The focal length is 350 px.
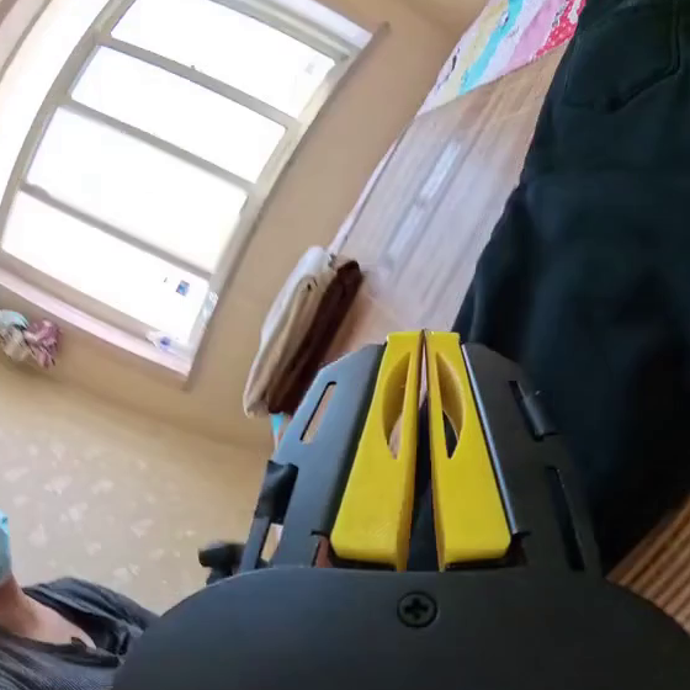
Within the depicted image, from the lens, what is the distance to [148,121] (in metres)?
1.628

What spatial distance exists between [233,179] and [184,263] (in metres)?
0.541

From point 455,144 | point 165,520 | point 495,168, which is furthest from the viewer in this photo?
point 165,520

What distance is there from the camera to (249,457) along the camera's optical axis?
86.20 inches

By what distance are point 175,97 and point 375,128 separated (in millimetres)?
1183

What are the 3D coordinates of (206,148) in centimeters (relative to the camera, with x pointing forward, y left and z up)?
(174.2, 82.8, 108.9)

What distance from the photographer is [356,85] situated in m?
1.566

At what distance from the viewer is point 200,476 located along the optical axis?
1840mm

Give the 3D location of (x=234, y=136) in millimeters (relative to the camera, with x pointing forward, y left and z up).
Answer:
(1753, 673, 1166)

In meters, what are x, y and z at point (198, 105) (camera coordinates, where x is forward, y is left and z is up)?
(1.653, 0.896, 1.336)

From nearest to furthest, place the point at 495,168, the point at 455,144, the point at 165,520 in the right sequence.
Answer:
the point at 495,168, the point at 455,144, the point at 165,520

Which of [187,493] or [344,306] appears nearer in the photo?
[344,306]

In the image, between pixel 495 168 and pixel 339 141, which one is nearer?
pixel 495 168

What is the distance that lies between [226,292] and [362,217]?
1011 mm

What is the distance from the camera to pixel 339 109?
1.606 meters

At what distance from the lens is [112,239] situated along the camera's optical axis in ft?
5.848

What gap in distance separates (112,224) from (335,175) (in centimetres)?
133.2

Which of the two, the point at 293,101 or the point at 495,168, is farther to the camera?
the point at 293,101

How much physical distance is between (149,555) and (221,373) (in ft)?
3.470

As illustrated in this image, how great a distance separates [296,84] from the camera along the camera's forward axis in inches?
68.40

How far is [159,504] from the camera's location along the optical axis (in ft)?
4.937

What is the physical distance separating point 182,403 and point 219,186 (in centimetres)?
126.3

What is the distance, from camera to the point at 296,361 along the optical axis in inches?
37.07
